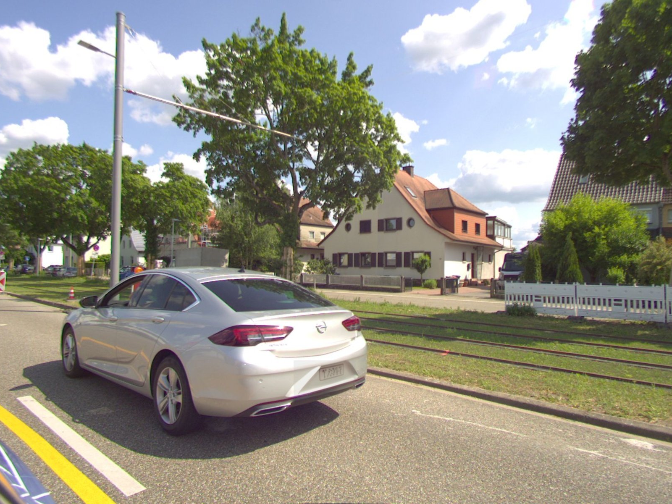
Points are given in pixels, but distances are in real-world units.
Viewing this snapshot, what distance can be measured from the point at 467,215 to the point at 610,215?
11524mm

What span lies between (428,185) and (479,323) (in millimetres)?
30273

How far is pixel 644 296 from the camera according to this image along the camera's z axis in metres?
11.4

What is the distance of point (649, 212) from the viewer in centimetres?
2622

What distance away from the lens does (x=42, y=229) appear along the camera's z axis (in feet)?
144

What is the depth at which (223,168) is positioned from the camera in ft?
84.6

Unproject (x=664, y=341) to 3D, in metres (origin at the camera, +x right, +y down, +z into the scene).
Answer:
(7.17, 1.90, 9.10)

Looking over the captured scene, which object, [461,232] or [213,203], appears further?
[213,203]

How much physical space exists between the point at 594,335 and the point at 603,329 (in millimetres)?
1098

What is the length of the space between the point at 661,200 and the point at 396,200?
57.0ft

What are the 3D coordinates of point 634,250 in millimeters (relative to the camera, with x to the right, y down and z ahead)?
(14872, -66, 20765)

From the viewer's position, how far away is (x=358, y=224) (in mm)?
36845

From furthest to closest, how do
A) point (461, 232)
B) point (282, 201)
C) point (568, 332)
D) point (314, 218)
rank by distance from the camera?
1. point (314, 218)
2. point (461, 232)
3. point (282, 201)
4. point (568, 332)

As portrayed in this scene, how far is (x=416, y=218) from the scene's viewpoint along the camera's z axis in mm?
32838

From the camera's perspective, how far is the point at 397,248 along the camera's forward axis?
34.0 meters

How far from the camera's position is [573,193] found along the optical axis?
3028 centimetres

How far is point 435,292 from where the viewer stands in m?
27.6

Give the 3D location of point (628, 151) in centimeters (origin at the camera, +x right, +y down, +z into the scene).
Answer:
(943, -316, 1344)

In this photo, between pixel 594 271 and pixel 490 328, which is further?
pixel 594 271

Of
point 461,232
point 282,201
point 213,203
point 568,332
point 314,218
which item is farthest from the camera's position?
point 314,218

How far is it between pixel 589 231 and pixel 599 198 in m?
2.05

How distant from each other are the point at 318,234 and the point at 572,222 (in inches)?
1059

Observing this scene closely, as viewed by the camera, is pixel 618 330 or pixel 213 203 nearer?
pixel 618 330
